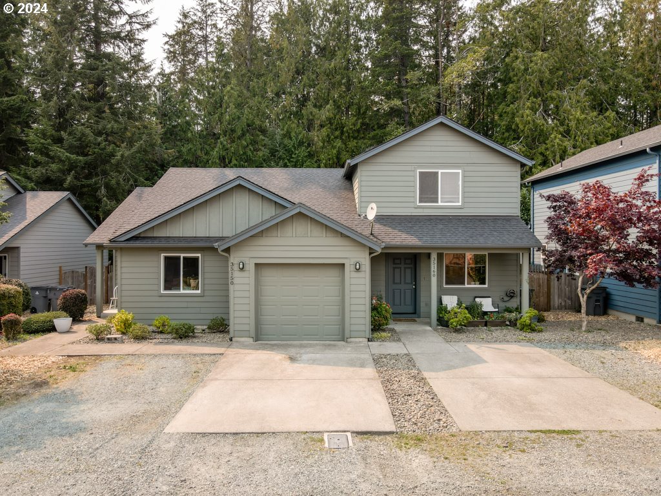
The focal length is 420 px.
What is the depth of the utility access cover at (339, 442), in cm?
536.3
